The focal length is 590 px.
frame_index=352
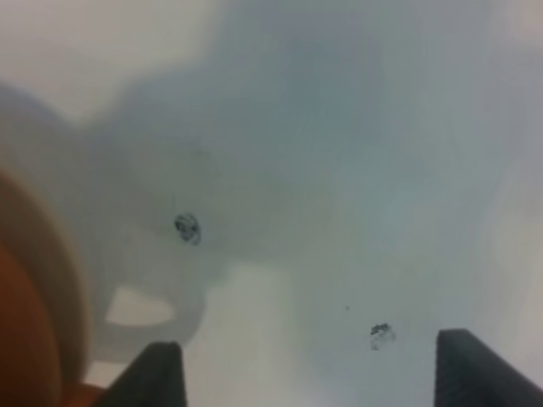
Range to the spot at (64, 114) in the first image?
15.3 centimetres
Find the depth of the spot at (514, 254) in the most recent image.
20.7 centimetres
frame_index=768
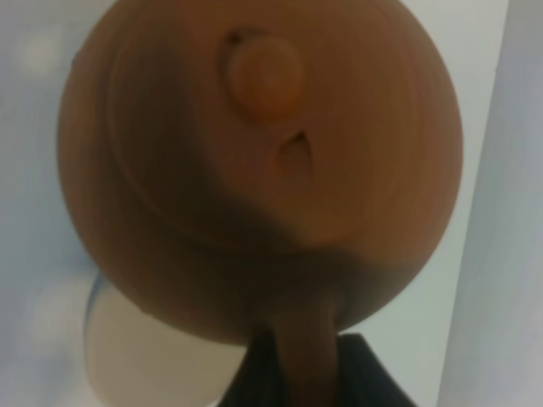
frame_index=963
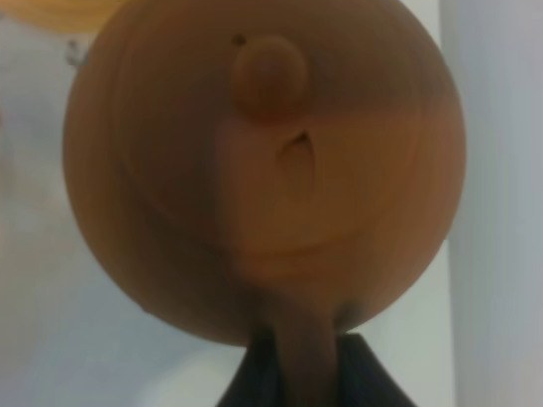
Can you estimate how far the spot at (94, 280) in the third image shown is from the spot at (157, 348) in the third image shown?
4.0 centimetres
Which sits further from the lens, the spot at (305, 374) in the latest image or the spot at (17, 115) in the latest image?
the spot at (17, 115) in the latest image
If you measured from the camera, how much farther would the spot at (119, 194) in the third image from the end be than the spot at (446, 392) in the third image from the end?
4.4 centimetres
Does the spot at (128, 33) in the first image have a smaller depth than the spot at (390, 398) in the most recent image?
no
